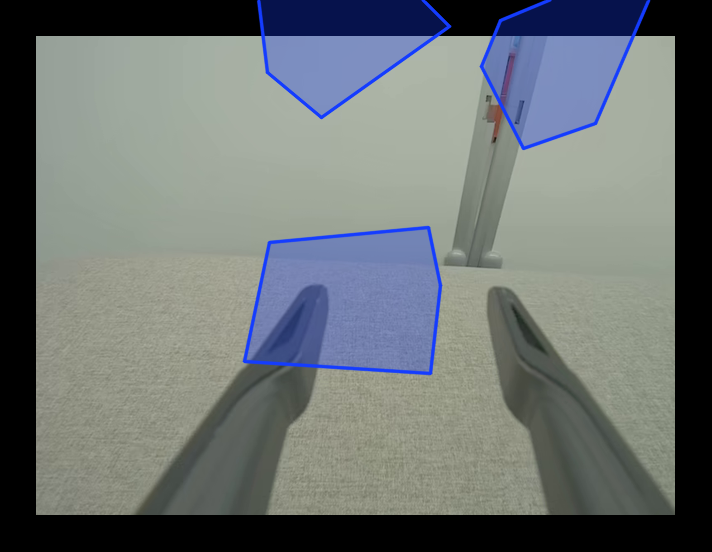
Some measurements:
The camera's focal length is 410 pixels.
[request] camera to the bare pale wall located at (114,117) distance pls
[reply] 62.9 cm from the camera.
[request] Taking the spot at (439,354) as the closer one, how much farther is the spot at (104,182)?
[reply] That's about 39.8 cm.
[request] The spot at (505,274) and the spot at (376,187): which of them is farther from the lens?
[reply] The more distant is the spot at (376,187).
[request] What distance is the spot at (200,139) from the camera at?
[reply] Estimated at 64.2 cm.
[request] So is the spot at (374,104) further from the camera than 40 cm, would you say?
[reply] yes
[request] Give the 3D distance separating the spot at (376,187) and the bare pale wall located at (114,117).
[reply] Roughly 40.6 cm in a straight line.
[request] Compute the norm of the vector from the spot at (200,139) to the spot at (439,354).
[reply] 53.5 cm
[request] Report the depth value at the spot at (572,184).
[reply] The depth is 64.9 cm.
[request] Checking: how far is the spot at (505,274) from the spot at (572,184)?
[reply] It's about 34.6 cm.
